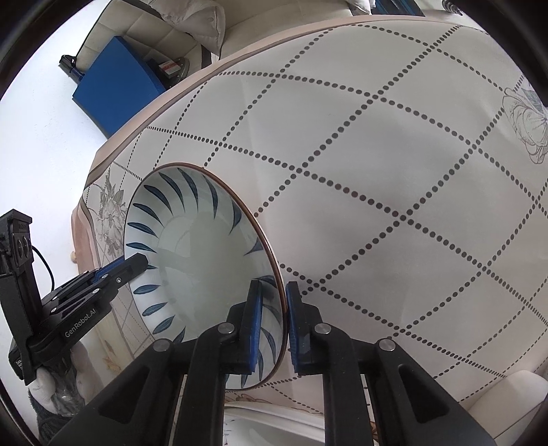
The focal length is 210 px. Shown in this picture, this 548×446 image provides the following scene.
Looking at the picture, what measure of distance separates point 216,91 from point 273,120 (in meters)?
0.061

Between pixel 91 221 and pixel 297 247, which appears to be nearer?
pixel 297 247

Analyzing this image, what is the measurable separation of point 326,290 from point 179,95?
0.678 ft

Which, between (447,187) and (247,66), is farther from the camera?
(247,66)

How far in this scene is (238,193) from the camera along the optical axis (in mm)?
136

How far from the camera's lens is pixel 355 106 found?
9.3 centimetres

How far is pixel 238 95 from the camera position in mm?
124

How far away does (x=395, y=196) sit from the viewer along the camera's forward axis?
0.093 meters

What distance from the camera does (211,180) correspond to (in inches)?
4.50

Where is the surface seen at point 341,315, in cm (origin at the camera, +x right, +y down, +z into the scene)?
(4.2, 4.9, 11.6)

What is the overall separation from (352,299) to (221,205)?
101 millimetres

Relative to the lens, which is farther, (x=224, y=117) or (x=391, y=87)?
(x=224, y=117)

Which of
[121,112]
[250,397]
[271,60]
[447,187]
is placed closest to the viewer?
[447,187]

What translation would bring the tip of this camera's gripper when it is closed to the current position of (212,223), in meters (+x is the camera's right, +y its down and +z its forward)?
(-0.044, -0.044, 0.016)

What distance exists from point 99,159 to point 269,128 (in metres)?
0.322

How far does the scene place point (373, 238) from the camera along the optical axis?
0.102 metres

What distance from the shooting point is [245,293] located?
0.144 meters

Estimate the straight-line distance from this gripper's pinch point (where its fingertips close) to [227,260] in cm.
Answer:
4.0

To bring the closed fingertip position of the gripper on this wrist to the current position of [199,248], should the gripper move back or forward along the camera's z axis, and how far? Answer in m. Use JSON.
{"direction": "forward", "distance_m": 0.028}

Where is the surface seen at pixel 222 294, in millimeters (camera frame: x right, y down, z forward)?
(-38, 46, 154)

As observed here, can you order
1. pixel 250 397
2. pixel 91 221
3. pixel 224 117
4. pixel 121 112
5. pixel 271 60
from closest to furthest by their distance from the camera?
1. pixel 271 60
2. pixel 224 117
3. pixel 250 397
4. pixel 91 221
5. pixel 121 112

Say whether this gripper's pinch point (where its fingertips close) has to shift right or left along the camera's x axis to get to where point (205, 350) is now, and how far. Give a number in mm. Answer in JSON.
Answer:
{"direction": "left", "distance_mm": 25}

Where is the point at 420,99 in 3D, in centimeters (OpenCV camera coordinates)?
(8.0, -7.2, 7.5)

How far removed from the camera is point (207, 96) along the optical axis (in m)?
0.136

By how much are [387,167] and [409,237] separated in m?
0.038

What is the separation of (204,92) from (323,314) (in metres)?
0.186

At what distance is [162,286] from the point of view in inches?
7.42
